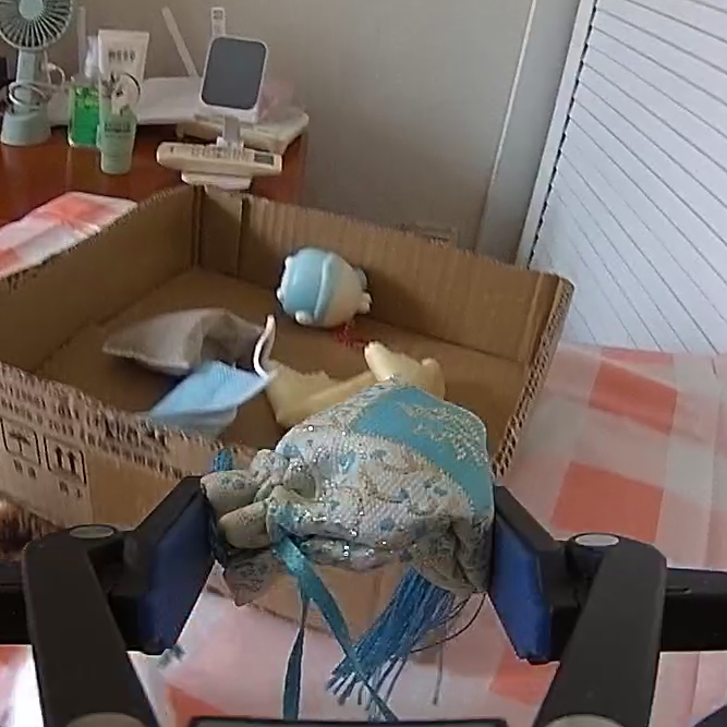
How much jaw opening does the light blue round toy near (323, 289) require? (in millimeters) A rough figure will do. Reply in plain English.
Answer: Probably around 53 mm.
